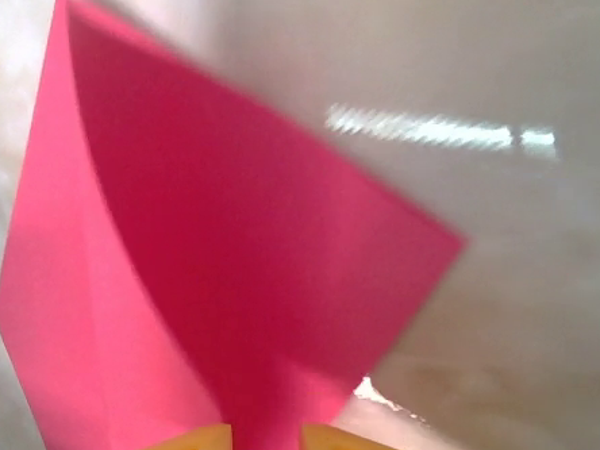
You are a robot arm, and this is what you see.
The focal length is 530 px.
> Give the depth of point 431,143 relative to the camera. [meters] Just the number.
0.088
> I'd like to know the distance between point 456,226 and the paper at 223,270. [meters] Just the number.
0.047
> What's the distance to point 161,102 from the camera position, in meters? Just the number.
0.109
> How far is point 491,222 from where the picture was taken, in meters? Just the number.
0.086
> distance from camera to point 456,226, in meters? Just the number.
0.089
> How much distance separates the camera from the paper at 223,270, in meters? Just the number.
0.109
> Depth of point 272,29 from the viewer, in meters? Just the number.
0.097
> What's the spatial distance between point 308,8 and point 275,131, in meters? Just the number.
0.022
